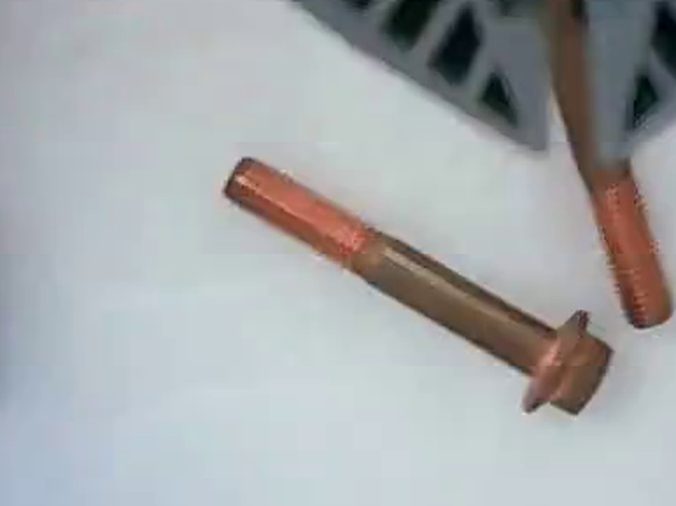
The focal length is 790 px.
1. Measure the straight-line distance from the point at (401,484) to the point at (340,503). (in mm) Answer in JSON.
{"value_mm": 19}
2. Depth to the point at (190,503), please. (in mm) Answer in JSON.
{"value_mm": 229}
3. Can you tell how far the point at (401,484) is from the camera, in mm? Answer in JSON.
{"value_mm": 231}
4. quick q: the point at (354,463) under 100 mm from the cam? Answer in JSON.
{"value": false}
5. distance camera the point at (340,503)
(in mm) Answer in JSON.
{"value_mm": 230}
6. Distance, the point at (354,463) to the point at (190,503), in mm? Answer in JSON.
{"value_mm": 50}
